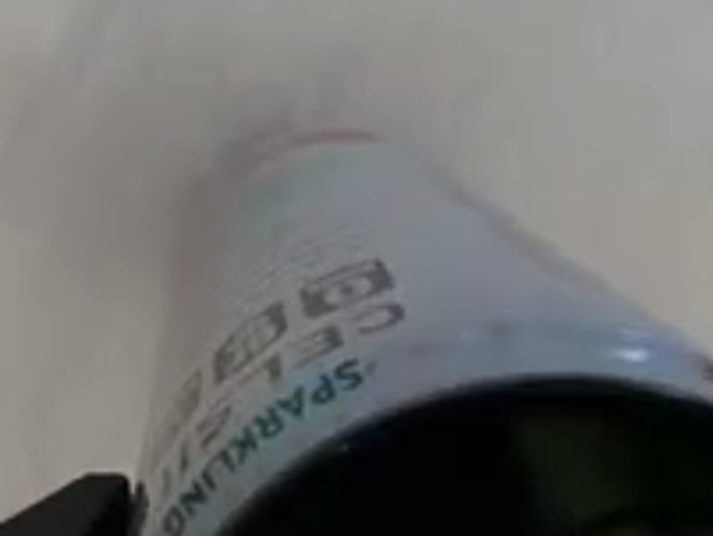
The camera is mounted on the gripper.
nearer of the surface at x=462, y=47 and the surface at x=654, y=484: The surface at x=654, y=484.
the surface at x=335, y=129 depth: 22.6cm.
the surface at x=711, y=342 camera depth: 25.4cm.
